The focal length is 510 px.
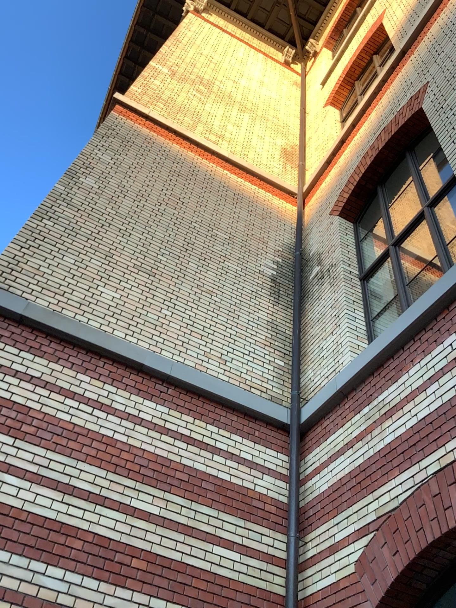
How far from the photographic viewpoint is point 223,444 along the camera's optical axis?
15.6 feet

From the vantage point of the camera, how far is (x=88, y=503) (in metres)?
3.84

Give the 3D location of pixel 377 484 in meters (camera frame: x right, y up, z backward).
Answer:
(1.11, -1.38, -3.75)

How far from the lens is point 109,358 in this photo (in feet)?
15.7

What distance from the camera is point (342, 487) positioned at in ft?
13.6

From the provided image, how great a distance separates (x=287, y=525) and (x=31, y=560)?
210cm

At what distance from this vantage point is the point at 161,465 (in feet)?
14.2

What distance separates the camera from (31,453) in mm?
3883

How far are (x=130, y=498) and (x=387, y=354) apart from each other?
2433mm

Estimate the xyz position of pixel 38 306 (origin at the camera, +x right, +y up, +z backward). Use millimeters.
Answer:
(-1788, -77, -4797)

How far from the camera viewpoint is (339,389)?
478 centimetres

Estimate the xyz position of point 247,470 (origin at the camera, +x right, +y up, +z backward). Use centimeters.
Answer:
(18, -159, -468)

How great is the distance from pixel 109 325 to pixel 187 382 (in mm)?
953

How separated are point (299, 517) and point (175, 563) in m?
1.19

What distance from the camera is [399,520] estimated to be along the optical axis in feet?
11.1

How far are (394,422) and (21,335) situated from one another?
327cm

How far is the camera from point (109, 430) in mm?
4324

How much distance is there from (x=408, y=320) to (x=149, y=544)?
2687mm
